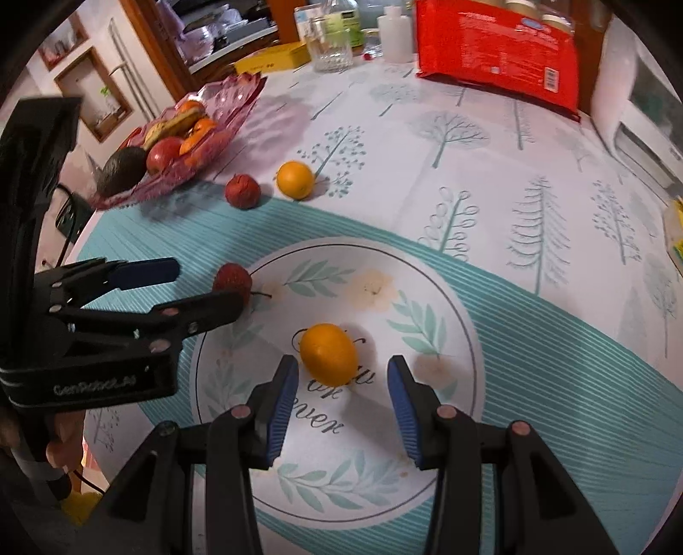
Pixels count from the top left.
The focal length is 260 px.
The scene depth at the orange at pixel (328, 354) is 14 centimetres.
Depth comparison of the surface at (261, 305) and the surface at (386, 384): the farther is the surface at (261, 305).
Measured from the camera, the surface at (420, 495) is 12 centimetres away.
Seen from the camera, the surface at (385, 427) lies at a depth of 14 centimetres.
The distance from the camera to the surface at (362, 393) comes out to 15 centimetres.
